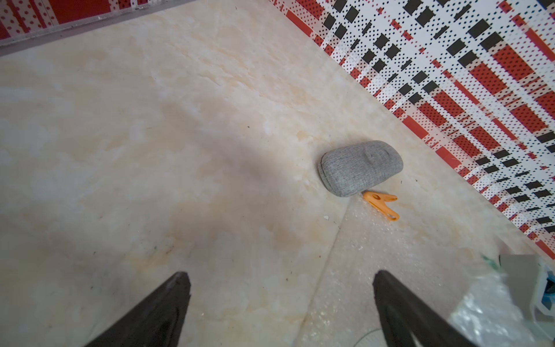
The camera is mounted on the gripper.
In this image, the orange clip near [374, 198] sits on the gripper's right.
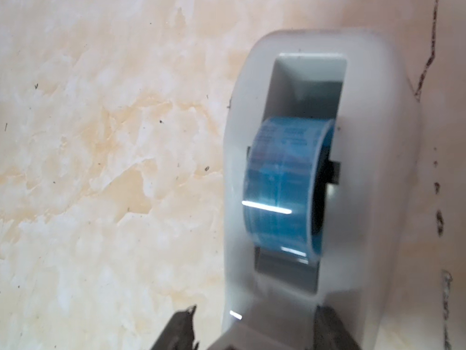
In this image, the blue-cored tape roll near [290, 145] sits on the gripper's right.
